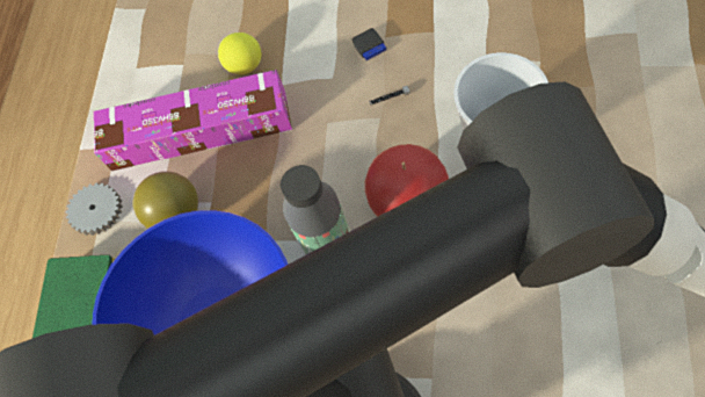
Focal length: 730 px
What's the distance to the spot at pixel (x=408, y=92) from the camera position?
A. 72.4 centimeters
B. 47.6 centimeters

A

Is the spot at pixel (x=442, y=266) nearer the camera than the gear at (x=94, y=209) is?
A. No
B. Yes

B

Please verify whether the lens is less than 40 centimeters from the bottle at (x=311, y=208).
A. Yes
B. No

B

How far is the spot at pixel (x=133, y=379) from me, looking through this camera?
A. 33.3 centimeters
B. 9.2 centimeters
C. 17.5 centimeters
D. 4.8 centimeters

A

